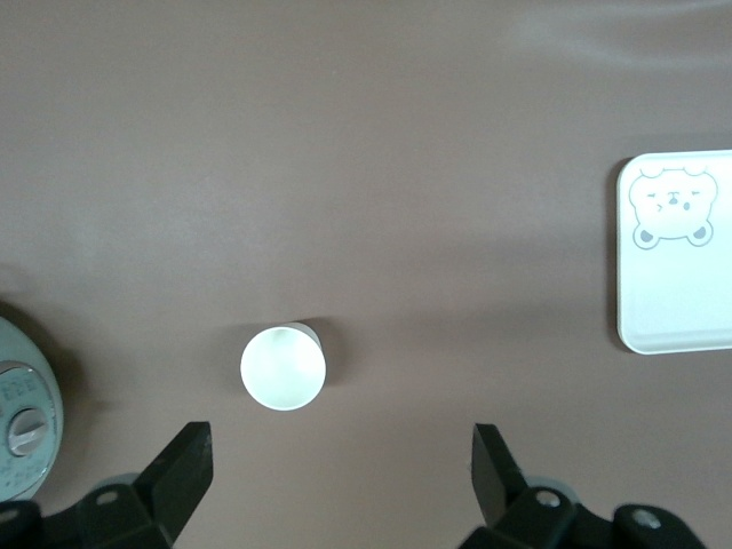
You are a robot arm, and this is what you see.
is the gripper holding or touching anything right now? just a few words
no, nothing
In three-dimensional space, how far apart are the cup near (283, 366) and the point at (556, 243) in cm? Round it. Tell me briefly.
Roughly 32 cm.
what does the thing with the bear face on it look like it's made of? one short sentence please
it looks like it's made of smooth white plastic.
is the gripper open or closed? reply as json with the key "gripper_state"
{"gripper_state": "open"}
